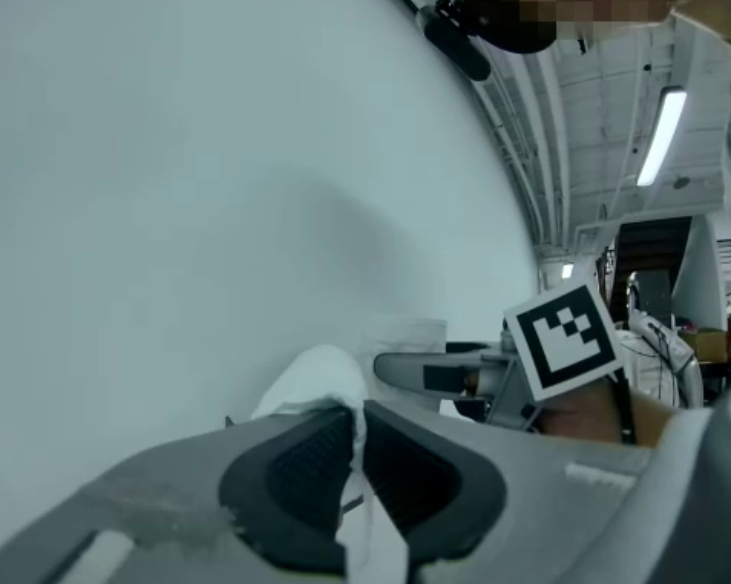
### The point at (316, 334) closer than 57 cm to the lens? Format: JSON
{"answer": true}

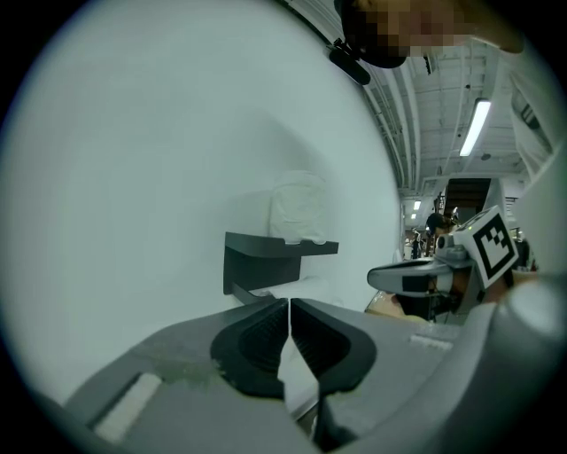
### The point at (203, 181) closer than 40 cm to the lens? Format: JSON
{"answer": true}

